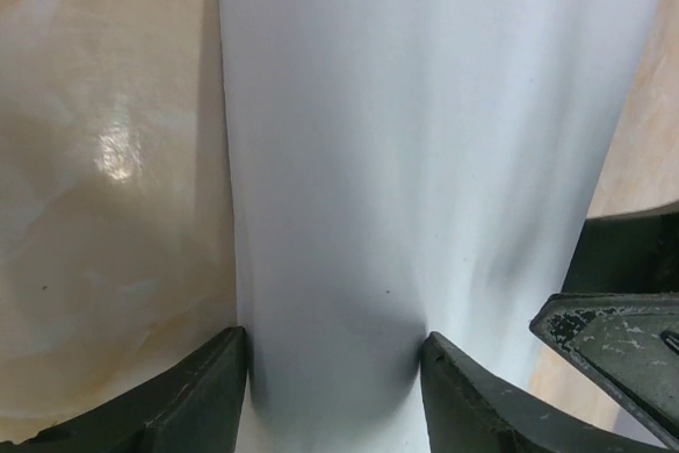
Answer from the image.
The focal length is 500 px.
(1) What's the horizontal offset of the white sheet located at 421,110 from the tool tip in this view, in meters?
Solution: 0.025 meters to the right
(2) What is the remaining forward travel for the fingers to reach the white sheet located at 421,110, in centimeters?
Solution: roughly 4.1 centimeters
